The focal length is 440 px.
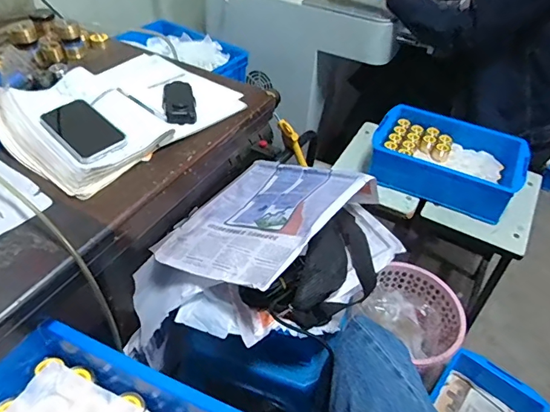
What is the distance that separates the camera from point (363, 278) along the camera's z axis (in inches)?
30.23

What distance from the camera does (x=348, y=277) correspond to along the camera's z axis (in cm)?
78.2

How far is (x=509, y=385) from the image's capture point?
1.090 m

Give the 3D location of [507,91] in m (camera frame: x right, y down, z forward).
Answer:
(0.602, -0.297, 1.140)

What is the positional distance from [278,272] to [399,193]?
569 mm

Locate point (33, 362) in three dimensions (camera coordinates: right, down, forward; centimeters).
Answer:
(-29.9, 19.4, 55.1)

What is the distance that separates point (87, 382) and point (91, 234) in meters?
0.176

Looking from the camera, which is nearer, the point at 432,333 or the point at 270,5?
the point at 432,333

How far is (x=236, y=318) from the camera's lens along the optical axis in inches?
27.17

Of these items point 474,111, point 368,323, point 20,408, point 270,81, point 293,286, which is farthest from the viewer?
point 270,81

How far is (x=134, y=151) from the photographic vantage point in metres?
0.640

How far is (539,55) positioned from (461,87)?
18.9 centimetres

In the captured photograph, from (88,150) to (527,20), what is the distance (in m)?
1.018

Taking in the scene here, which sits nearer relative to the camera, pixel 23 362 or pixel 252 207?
pixel 23 362

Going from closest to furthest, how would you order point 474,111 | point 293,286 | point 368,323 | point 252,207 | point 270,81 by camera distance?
point 368,323, point 293,286, point 252,207, point 474,111, point 270,81

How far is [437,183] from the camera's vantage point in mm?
1033

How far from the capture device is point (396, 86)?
1.343 meters

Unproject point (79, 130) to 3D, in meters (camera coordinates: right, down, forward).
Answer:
(-0.292, -0.113, 0.665)

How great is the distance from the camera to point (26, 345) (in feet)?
1.788

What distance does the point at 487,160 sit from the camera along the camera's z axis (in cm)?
111.0

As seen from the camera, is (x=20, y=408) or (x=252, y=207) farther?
(x=252, y=207)

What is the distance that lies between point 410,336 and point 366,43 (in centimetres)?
77.0

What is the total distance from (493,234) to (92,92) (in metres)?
0.877
